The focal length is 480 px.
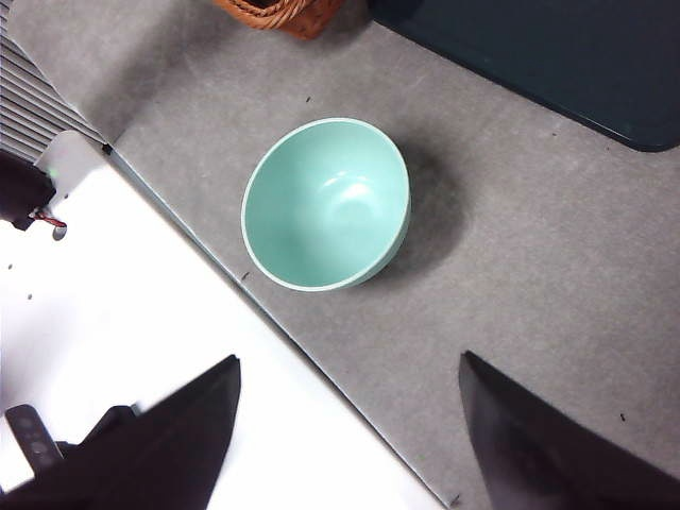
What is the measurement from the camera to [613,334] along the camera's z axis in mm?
279

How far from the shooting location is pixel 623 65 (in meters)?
0.312

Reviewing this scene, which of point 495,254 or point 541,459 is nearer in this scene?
point 541,459

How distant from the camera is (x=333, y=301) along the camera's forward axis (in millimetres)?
351

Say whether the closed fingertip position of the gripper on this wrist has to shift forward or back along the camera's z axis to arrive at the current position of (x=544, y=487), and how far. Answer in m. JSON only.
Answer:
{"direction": "back", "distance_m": 0.044}

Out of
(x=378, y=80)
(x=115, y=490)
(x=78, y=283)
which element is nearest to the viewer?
(x=115, y=490)

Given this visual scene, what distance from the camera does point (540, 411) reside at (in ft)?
0.293

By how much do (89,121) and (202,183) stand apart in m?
0.179

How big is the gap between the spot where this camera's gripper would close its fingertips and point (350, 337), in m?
0.218

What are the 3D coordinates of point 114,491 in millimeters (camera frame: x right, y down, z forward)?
(-34, 34, 69)

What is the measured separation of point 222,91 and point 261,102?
48 mm

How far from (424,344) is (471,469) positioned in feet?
0.257

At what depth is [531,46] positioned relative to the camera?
1.113 ft

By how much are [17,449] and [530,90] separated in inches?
20.25

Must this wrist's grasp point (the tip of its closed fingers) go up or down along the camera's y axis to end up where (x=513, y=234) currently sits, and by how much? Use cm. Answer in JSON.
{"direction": "up", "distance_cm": 4.2}

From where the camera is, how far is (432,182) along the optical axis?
0.346 m

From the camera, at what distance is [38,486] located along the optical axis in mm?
69

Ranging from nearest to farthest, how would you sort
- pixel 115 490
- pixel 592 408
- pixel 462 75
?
pixel 115 490 → pixel 592 408 → pixel 462 75

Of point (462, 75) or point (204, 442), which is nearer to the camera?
point (204, 442)

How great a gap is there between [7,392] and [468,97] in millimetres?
483

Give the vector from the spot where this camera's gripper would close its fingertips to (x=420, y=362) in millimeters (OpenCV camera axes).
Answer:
(46, 43, 193)

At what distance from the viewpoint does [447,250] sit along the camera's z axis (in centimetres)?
32.9

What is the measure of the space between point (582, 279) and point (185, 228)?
323 millimetres

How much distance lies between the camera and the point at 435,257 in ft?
1.085

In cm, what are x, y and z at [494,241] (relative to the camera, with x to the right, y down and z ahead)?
(9.7, -0.8, 31.8)

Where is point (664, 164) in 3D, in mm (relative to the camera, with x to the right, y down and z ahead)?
(192, -54, 292)

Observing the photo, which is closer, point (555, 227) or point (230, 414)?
point (230, 414)
